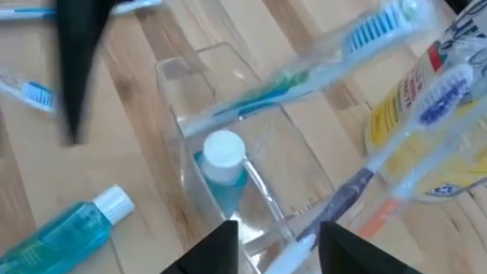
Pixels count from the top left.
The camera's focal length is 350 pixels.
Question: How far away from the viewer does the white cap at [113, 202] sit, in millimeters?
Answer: It's roughly 241 mm from the lens.

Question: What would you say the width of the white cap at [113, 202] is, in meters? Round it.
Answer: About 0.02 m, judging by the image.

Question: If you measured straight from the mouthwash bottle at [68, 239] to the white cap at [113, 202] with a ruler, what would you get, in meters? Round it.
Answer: They're about 0.04 m apart.

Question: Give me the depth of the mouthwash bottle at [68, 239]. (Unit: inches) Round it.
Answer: Approximately 9 in.

